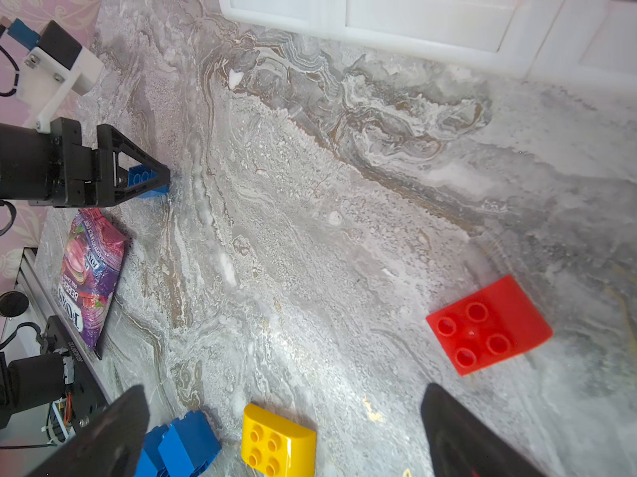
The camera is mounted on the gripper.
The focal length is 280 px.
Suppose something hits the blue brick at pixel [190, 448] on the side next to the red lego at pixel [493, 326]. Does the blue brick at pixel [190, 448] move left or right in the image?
left

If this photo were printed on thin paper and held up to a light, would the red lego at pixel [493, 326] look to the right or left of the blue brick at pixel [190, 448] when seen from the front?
right

